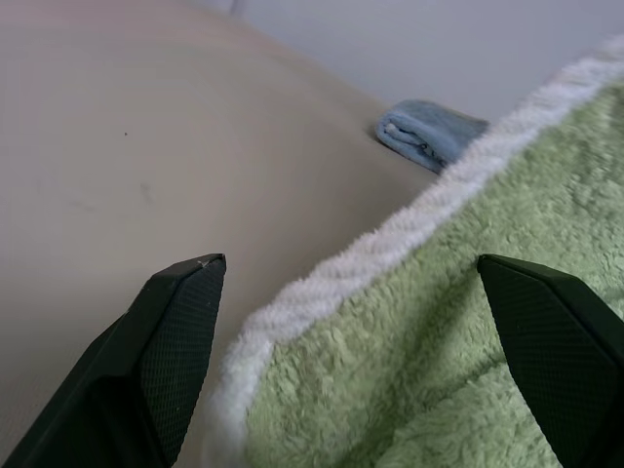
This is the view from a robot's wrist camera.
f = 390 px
Which of the point at [544, 342] and the point at [418, 175] is at the front, depth-wise? Answer in a sentence. Between the point at [544, 342] and the point at [418, 175], the one closer to the camera is the point at [544, 342].
I need to know: is the point at [563, 345] over 0.12 metres from the camera? True or false? False.
camera to the point at [314, 343] distance pls
Answer in a sentence. Seen from the camera, the point at [314, 343] lies at a depth of 0.085 metres.
the depth at the point at [487, 211]? Answer in a sentence. The camera sees the point at [487, 211] at a depth of 0.099 metres.
Find the distance between the point at [396, 409] and the camera. Answer in a sentence. In camera coordinates, the point at [396, 409] has a depth of 0.092 metres.
Are the camera and the point at [448, 362] more than 0.051 metres apart? True or false? True.
